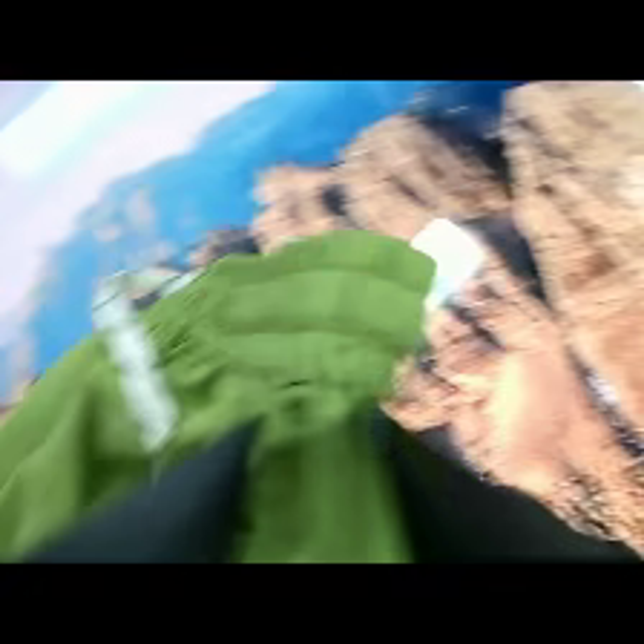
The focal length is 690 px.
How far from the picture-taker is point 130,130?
545mm

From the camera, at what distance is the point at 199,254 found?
1.609 ft

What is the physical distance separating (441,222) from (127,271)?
22.3 centimetres

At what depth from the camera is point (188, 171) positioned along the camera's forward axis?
521 mm

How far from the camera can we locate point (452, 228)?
0.46m

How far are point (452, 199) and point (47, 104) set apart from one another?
1.120 ft

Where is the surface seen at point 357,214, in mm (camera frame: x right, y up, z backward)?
(40, 83, -481)

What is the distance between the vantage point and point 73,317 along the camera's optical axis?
1.598 feet

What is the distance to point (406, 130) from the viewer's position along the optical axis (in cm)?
50.2

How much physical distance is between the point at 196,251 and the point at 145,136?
11.8 centimetres

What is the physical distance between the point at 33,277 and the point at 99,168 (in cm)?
10.1

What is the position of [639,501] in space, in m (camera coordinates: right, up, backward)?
(0.187, -0.093, -0.380)

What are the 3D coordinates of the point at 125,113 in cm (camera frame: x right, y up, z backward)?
(-14.0, 17.6, -55.3)

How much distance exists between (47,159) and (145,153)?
82 mm

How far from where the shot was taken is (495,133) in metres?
0.49

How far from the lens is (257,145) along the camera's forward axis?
0.52 meters

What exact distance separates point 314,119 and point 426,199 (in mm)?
112

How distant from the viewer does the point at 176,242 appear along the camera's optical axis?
1.633 ft
